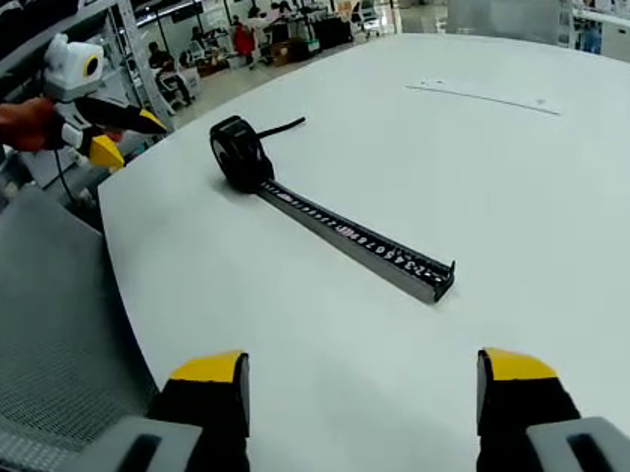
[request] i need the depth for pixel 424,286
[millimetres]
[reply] Around 216 mm.
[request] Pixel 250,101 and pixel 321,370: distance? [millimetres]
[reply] Around 669 mm.
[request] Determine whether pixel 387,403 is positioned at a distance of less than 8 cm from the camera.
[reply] No.
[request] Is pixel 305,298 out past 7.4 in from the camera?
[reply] Yes.
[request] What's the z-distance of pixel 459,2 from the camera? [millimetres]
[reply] Around 849 mm.
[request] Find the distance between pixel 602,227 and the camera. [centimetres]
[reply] Around 20.2 cm.
